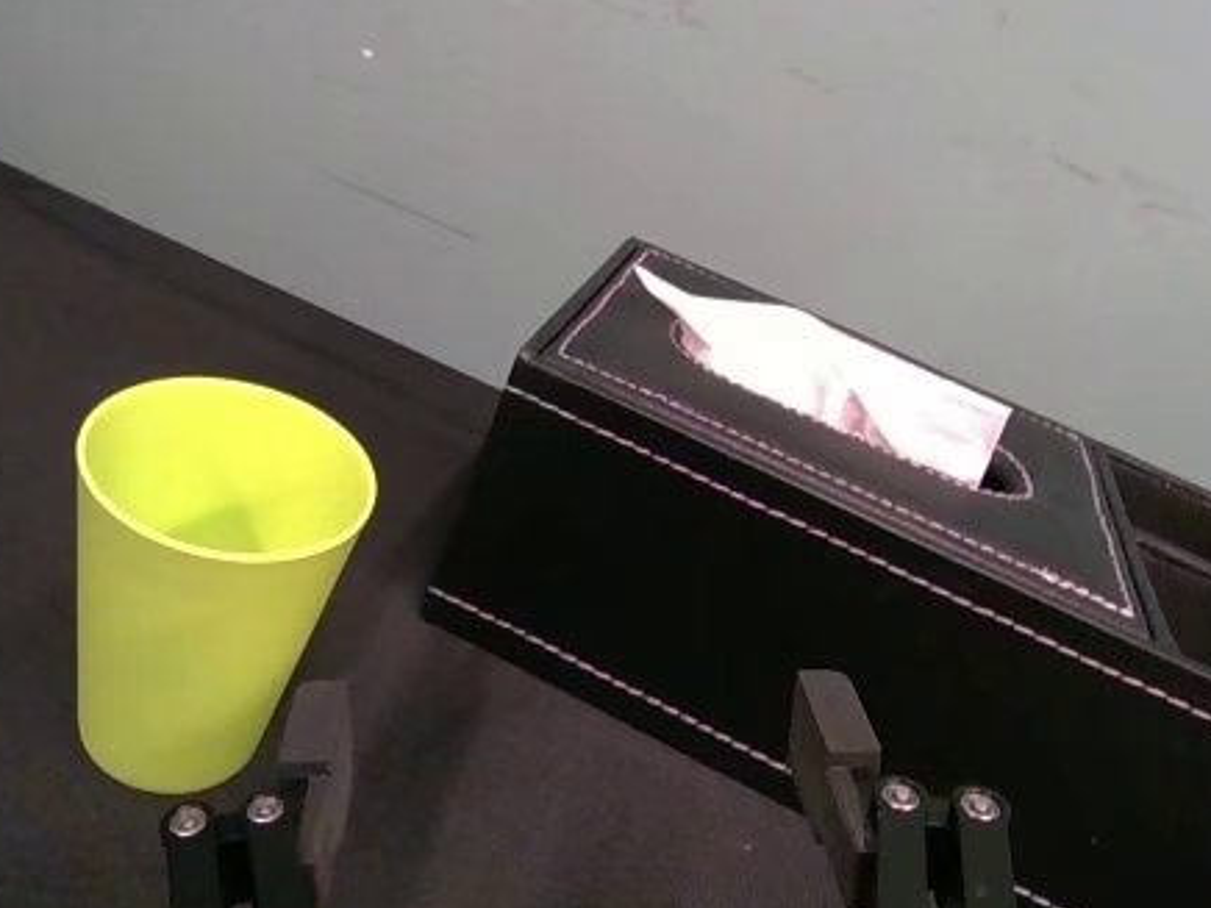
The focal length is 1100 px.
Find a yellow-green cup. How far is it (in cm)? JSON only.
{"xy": [223, 492], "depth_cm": 26.8}
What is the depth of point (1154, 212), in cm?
58.8
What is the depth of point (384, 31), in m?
0.70
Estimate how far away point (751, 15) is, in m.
0.62
